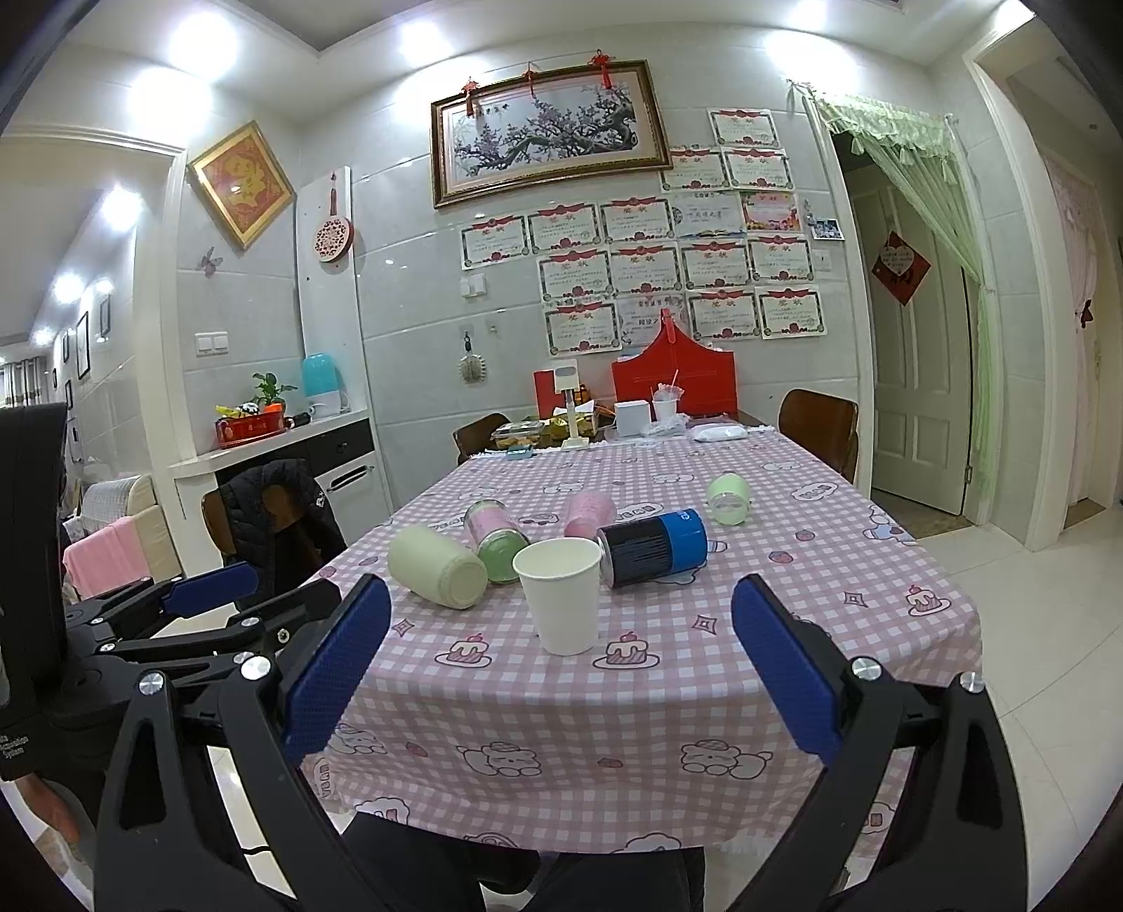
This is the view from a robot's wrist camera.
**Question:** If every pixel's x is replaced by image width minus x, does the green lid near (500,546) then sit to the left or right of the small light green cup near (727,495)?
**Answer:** right

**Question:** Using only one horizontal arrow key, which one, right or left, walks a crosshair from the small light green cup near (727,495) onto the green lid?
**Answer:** left

